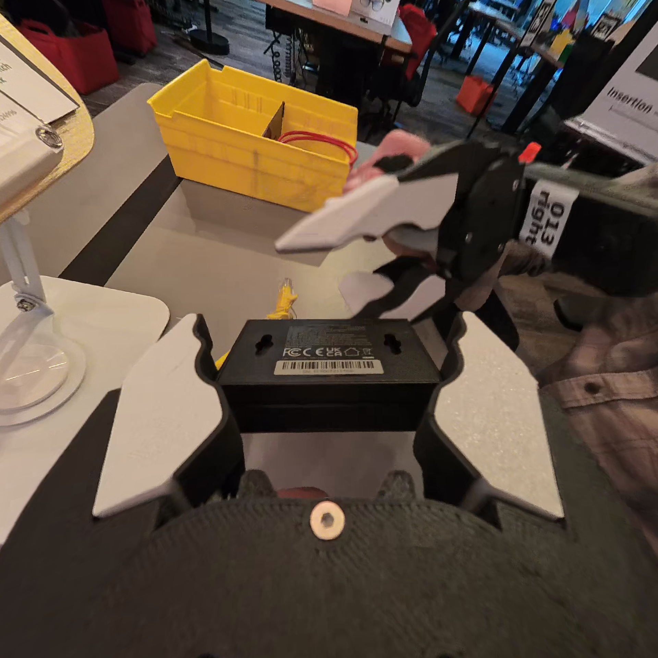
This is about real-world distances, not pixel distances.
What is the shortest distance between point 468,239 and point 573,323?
46.2 centimetres

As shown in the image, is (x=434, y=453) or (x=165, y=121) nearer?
(x=434, y=453)

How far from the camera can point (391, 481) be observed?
0.058 metres

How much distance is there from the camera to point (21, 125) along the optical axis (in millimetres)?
168

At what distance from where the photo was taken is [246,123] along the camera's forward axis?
54.2cm

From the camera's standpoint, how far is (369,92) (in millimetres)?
2087

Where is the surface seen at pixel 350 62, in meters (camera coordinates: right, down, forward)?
(0.123, -1.512, 1.564)

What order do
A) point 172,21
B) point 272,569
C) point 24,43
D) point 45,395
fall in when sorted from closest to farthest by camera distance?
point 272,569 < point 24,43 < point 45,395 < point 172,21

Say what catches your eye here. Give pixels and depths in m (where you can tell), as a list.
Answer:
- yellow cord (284, 299)
- yellow bin (249, 142): 0.388 m
- grey table (199, 249): 0.382 m
- white lamp (28, 320): 0.272 m
- black switch (329, 370): 0.101 m
- red cord (321, 136)

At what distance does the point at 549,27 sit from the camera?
3102mm

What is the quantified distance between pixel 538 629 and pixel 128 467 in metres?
0.078

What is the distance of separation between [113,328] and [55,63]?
8.605 ft

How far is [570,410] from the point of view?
0.318 m

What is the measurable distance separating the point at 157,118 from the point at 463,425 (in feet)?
1.679

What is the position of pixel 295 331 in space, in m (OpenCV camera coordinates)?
(-0.015, 0.001, 0.123)

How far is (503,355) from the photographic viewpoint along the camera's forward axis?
93mm

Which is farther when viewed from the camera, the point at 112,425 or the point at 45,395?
the point at 45,395

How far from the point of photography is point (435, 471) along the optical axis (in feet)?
0.228
